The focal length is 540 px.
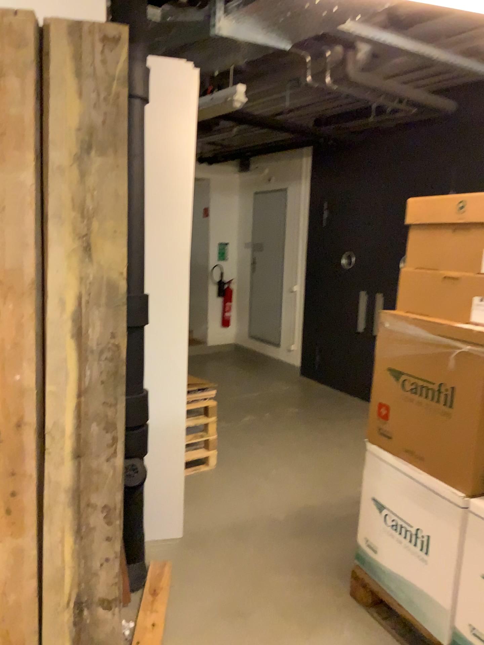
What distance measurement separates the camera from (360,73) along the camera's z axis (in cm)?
429

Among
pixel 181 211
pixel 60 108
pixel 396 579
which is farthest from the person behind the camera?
pixel 181 211

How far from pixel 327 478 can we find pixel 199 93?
3.00 meters

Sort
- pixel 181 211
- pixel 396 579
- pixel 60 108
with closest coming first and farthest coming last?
pixel 60 108, pixel 396 579, pixel 181 211

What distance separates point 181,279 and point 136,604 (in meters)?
1.46

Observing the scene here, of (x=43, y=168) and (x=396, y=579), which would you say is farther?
(x=396, y=579)

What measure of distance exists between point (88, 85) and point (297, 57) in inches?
105

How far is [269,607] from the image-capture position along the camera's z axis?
242cm

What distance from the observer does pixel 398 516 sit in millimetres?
2312

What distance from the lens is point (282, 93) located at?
441cm

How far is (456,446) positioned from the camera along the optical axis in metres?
2.05

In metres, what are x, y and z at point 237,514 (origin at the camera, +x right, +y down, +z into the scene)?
(-0.03, 1.23, 3.33)

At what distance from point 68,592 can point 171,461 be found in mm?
1003

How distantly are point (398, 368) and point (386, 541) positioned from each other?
788mm

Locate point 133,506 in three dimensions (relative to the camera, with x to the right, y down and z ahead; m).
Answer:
(-0.51, 0.91, 2.56)

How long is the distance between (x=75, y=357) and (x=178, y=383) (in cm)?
95

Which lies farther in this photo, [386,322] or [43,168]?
[386,322]

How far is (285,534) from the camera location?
3.12 m

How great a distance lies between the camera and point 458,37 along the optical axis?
3.20m

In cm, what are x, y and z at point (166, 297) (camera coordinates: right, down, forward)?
(-37, -9, 264)

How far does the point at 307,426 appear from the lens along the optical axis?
4.83 metres

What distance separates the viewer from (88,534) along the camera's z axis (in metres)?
1.95

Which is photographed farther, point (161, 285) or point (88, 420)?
point (161, 285)
